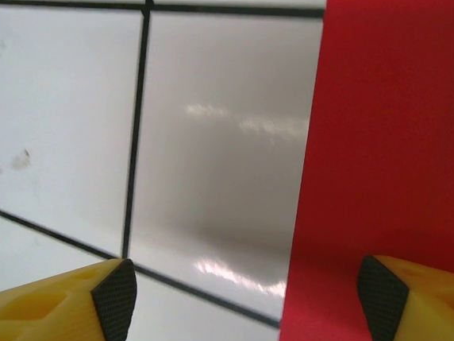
Operator: Lining up with the red paper at column 400, row 139 — what's the left/right and up/down move for the gripper? Report lengths in inches. Just the number. Positive means right and down.
Robot: +1.7, -1.5
Operator: 0.95 inches forward along the gripper axis — would that still leave it short of the red paper at column 400, row 139? (Y/N)
Robot: N
